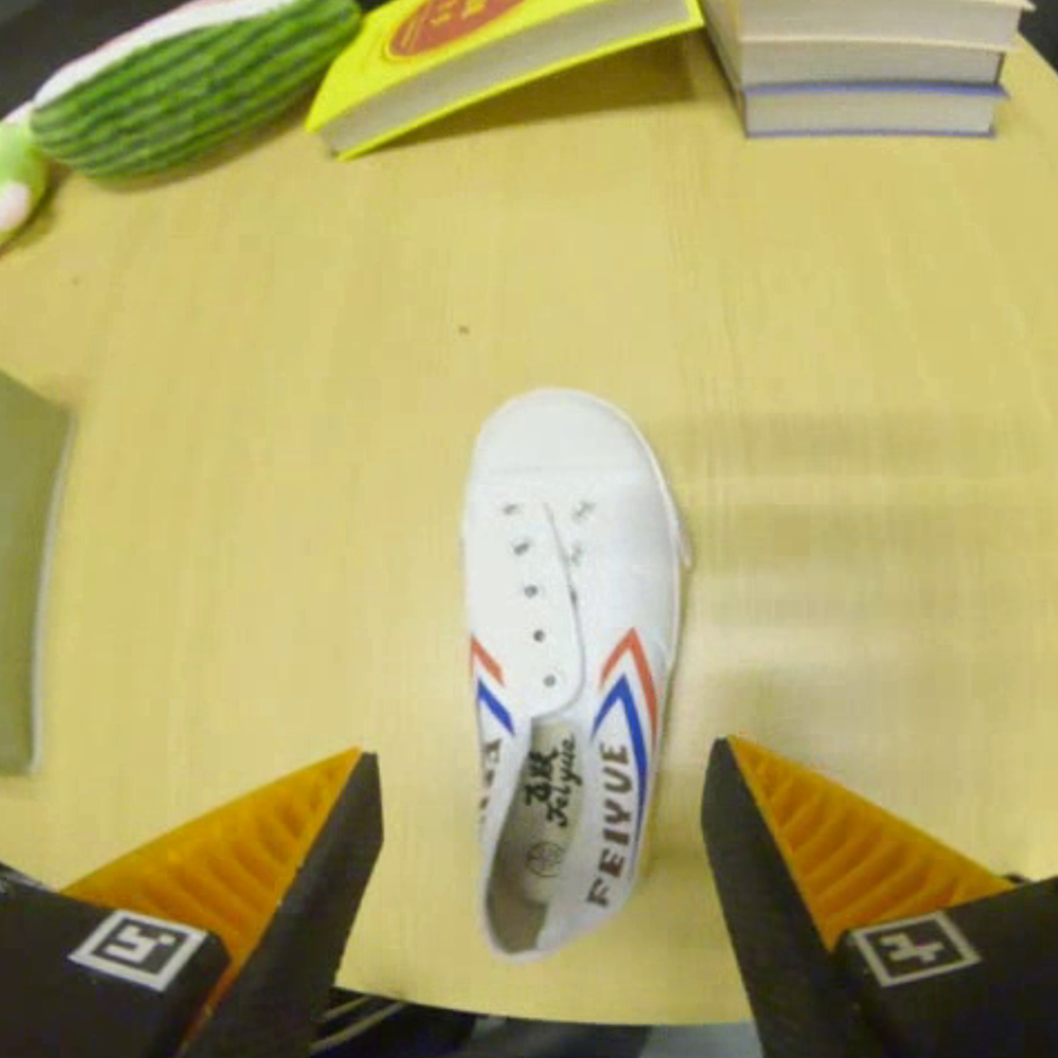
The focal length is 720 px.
the white shoe - width - 7.3 centimetres.
larger camera distance the wooden counter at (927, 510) or the green plush toy - The green plush toy.
